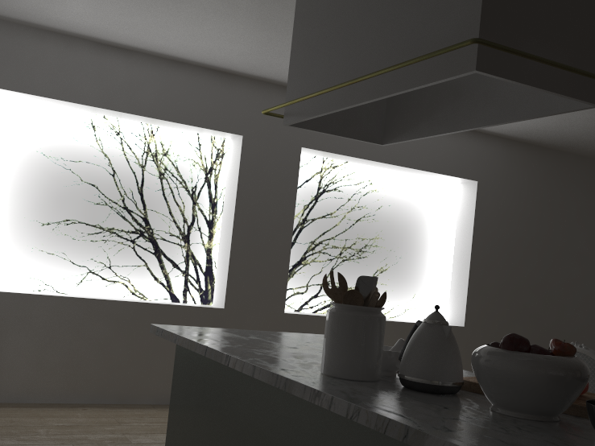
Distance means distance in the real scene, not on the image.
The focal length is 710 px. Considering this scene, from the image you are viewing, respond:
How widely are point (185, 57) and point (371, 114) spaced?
105 inches

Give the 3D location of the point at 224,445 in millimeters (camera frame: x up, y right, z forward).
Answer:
(-765, -252, 2431)

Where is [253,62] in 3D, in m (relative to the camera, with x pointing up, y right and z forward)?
(1.08, -0.30, 4.81)

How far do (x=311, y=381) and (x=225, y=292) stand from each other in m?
3.27

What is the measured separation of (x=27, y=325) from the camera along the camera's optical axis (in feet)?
14.6

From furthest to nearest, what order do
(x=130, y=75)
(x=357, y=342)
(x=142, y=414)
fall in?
(x=130, y=75) > (x=142, y=414) > (x=357, y=342)

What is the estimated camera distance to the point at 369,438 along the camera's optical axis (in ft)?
5.64

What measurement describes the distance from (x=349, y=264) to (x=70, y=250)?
2.34 meters

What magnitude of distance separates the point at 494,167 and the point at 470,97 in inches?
172

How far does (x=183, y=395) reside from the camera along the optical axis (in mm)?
2818

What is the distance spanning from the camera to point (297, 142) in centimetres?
541

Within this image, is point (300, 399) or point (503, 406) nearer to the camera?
point (503, 406)

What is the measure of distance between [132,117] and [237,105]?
770 millimetres

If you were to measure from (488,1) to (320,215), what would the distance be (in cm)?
441

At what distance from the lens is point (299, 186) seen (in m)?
5.88

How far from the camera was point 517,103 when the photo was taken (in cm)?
199

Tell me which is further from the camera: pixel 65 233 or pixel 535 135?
pixel 535 135

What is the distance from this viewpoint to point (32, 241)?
486cm

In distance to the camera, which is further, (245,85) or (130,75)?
(245,85)

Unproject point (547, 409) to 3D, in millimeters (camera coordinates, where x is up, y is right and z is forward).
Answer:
(-431, 576, 1671)

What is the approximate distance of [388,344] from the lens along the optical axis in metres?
5.79

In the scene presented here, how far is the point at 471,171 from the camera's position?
623 centimetres

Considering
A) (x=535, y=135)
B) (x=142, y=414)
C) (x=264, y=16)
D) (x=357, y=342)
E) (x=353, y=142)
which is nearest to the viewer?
(x=357, y=342)
